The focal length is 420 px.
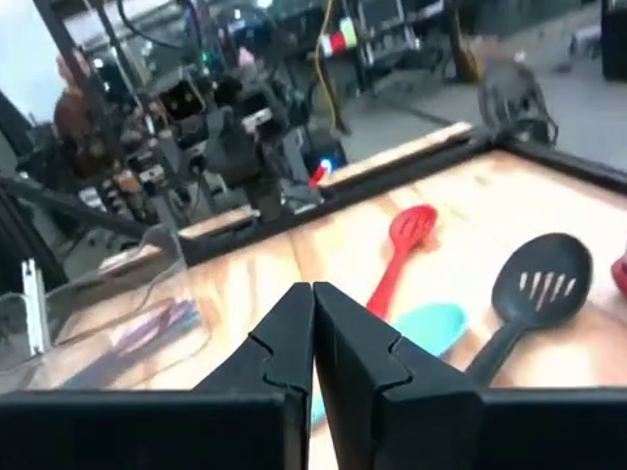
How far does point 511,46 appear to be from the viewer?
4.266 m

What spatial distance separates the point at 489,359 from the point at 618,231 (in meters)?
0.224

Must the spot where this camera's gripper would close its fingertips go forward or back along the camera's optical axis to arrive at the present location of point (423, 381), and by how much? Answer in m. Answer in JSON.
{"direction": "back", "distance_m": 0.048}

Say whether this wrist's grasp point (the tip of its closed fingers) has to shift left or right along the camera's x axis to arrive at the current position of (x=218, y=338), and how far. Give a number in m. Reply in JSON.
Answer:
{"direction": "left", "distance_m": 0.109}

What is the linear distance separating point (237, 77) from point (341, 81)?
12.916ft

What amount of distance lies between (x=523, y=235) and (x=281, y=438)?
484 millimetres

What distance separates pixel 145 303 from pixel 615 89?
359.7 cm

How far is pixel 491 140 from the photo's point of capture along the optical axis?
2.219ft

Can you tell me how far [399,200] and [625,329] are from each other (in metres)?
0.344

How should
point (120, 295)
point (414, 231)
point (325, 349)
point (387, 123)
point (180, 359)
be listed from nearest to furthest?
point (325, 349) → point (180, 359) → point (414, 231) → point (120, 295) → point (387, 123)

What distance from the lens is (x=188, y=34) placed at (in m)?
0.507

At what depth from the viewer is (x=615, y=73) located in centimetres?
327.9

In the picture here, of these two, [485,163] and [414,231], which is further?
[485,163]

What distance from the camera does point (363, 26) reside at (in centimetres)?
402.3

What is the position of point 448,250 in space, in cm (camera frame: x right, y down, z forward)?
(14.9, 1.7, 48.4)

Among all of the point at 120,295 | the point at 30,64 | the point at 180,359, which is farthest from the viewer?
the point at 30,64

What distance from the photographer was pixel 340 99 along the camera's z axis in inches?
165.60

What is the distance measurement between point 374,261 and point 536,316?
0.197 metres

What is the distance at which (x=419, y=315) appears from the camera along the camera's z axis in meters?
0.385

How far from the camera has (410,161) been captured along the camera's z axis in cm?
71.3

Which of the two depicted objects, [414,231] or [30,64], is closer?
[414,231]

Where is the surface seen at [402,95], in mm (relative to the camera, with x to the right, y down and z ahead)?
(886, -1393, 4332)

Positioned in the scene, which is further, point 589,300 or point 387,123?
point 387,123

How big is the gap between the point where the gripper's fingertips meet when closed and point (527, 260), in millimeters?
343

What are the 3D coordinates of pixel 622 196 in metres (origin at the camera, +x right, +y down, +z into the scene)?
(0.323, -0.040, 0.468)

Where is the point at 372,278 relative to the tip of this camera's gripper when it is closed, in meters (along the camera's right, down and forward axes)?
(0.063, 0.030, 0.373)

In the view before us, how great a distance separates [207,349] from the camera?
0.463 meters
